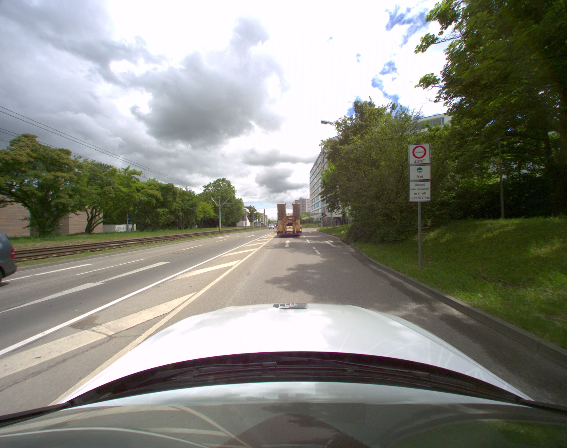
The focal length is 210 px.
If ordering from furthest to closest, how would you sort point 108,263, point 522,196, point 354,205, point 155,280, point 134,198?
point 134,198
point 522,196
point 354,205
point 108,263
point 155,280

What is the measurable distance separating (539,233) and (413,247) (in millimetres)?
3620

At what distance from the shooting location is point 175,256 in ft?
32.6

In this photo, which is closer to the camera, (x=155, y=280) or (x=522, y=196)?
(x=155, y=280)

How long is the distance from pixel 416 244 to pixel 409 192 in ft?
13.0

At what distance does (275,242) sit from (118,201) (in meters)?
21.9

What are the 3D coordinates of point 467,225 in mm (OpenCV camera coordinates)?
(7502, 117, 8843)

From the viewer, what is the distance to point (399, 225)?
10.9m

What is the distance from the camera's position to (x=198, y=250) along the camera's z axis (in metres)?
12.3

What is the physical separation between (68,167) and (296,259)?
22827 millimetres

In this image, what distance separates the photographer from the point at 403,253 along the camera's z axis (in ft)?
28.5

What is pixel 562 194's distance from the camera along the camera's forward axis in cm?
1242

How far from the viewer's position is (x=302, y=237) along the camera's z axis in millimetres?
20585

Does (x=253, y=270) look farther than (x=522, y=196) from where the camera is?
No

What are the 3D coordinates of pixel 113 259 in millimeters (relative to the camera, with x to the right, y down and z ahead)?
(-7927, 1665, 9674)

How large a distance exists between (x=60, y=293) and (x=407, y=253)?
34.9ft

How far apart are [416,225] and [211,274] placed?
839cm

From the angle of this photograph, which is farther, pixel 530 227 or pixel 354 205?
pixel 354 205

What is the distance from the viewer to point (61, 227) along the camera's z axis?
62.2ft

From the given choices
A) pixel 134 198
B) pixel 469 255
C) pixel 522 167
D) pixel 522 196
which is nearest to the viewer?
pixel 469 255

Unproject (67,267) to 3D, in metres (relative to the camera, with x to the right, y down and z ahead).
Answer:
(-8.33, 1.68, 8.04)

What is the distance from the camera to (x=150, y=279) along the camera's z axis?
19.5 feet

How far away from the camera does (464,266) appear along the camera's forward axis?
5.80 meters
